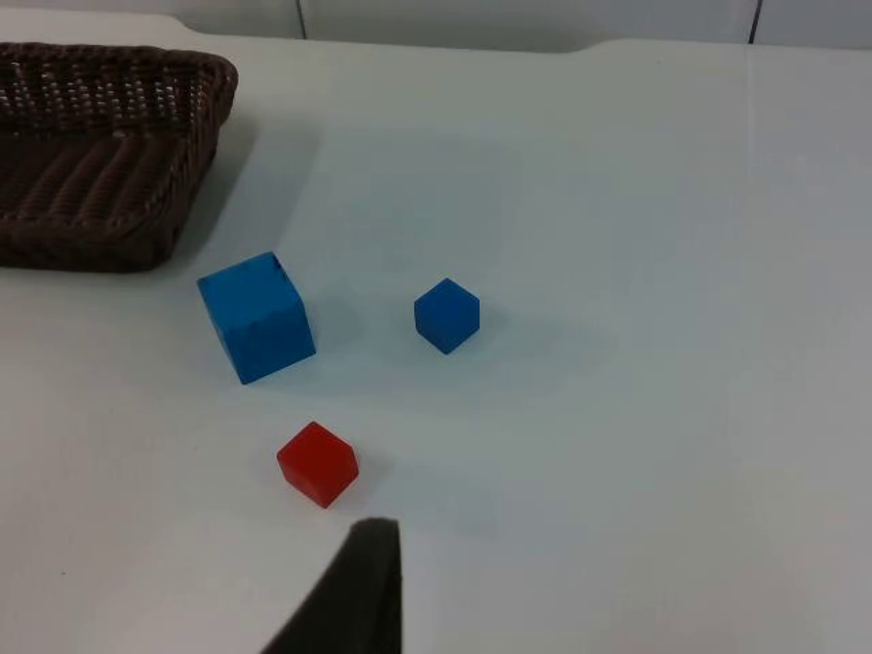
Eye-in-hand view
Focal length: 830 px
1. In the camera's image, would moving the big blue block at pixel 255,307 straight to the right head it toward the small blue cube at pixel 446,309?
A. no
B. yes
B
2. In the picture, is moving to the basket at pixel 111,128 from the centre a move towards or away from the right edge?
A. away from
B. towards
A
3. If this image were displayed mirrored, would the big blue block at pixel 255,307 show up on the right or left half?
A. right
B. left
A
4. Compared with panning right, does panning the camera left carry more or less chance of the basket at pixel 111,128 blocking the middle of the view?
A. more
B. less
A
